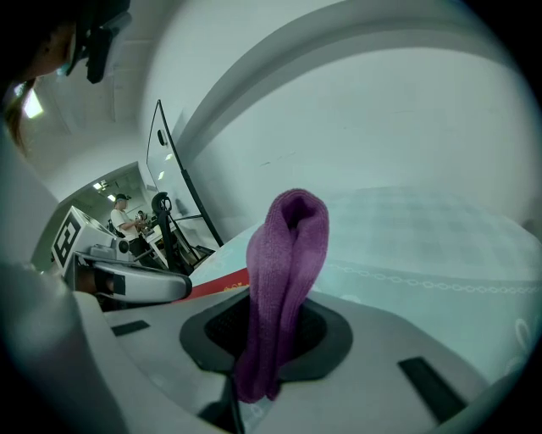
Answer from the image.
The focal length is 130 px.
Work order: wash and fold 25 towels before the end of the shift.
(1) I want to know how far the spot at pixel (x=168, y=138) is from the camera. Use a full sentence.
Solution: The camera sees the spot at pixel (x=168, y=138) at a depth of 603 mm.
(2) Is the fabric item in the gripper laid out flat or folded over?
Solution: Folded over
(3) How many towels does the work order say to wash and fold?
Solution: The work order says to wash and fold 25 towels.
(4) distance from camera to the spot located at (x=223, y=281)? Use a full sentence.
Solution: The z-distance from the camera to the spot located at (x=223, y=281) is 218 mm.
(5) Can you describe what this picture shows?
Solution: A wide-angle view from a gripper shows a fuzzy fabric item held above a pale patterned cloth, with a white wall behind and a person in a cap in the background.
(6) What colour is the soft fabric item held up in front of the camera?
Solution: Purple
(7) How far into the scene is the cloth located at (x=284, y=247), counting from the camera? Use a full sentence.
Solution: The cloth located at (x=284, y=247) lies at roughly 83 mm from the camera.
